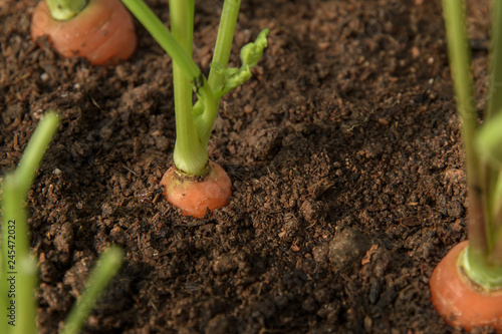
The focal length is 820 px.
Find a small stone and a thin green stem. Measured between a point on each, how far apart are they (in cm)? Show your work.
Small stone: at (347, 250), depth ≈ 35.9 cm
Thin green stem: at (35, 150), depth ≈ 28.4 cm
Gap in the image plane ≈ 12.4 cm
Depth gap = 35.9 - 28.4 = 7.5 cm
Straight-line distance = √(gap in the image plane² + depth gap²) = √(12.4² + 7.5²) = 14.5 cm
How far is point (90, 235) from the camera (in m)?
0.371
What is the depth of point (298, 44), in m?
0.471
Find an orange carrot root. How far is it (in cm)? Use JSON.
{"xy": [197, 191], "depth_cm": 37.3}
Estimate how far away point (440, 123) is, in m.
0.416
